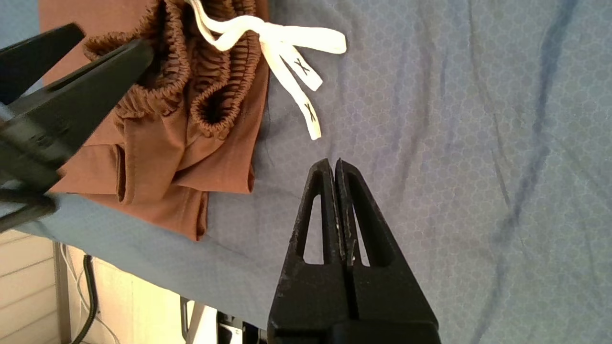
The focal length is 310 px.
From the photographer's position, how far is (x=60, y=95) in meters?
0.162

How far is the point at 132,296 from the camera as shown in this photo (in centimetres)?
128.0

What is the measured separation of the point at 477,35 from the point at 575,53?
53 mm

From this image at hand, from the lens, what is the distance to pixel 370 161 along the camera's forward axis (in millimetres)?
223

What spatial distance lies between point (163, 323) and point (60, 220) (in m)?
1.059

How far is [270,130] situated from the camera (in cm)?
24.9

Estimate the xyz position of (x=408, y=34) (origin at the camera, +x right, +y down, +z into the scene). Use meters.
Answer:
(0.066, -0.090, 0.201)

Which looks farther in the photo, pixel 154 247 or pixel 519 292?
pixel 154 247

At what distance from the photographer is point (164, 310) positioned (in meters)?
1.221

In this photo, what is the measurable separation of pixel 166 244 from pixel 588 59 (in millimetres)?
366

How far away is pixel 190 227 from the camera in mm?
279

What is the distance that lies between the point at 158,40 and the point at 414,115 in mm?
180

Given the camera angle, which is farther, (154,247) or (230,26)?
(154,247)

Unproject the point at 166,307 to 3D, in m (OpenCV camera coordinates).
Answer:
(-0.561, 0.542, 1.214)

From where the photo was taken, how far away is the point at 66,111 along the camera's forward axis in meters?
0.167

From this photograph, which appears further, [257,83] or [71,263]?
[71,263]

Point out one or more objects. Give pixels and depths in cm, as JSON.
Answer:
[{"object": "waistband", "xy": [215, 77], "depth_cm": 21.6}]

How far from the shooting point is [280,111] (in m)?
0.244
